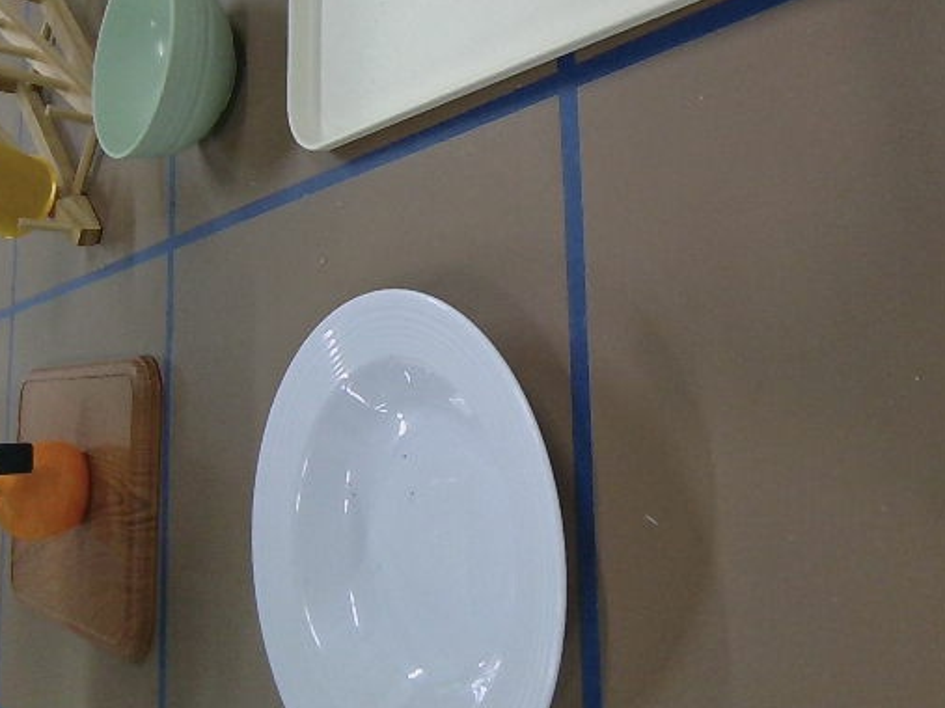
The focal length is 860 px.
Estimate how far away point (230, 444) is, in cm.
54.7
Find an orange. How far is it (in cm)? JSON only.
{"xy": [43, 502], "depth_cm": 65.0}
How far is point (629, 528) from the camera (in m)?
0.321
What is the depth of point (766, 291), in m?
0.288
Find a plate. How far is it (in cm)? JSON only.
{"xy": [409, 533], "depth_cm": 40.2}
